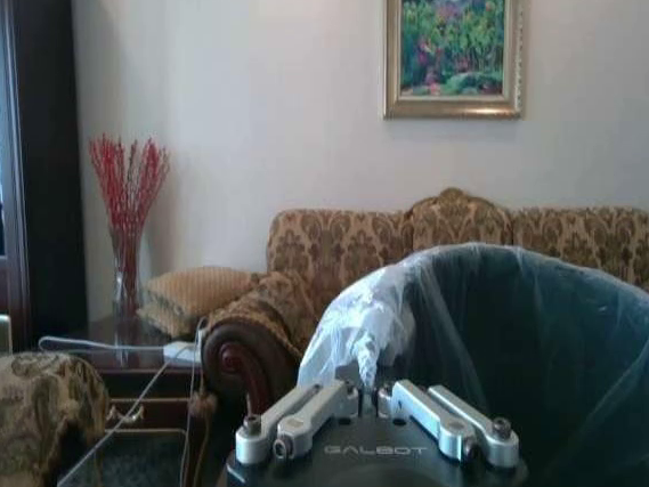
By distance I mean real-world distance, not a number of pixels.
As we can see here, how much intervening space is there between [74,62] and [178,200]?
84.9 cm

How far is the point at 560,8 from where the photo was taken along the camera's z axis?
6.967ft

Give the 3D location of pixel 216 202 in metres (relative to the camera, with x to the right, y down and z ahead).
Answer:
(-0.649, -0.186, 2.255)

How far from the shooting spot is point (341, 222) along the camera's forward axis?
1937mm

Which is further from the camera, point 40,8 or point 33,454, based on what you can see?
point 40,8

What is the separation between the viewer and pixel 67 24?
2.22 metres

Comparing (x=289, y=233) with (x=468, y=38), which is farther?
(x=468, y=38)

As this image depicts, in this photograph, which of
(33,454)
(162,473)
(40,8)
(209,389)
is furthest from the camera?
(40,8)

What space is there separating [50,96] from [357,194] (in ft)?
5.64

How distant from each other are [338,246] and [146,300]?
1108 millimetres

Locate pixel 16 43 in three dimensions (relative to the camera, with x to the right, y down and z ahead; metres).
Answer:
(-1.494, -0.727, 1.882)

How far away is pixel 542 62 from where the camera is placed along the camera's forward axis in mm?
2138

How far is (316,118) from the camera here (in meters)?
2.22

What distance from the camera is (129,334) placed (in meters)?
1.81

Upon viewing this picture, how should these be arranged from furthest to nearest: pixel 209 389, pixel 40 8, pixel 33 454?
pixel 40 8 > pixel 209 389 > pixel 33 454

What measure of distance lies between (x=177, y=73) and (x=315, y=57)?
2.708 feet

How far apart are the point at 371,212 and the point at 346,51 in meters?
0.77

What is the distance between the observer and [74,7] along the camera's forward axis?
7.481ft

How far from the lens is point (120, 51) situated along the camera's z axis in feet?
7.46

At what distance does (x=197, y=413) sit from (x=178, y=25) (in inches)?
68.48

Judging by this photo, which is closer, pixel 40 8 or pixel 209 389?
pixel 209 389

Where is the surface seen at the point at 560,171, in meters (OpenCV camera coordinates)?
(1.414, -0.325, 2.144)

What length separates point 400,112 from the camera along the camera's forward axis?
217.9 centimetres
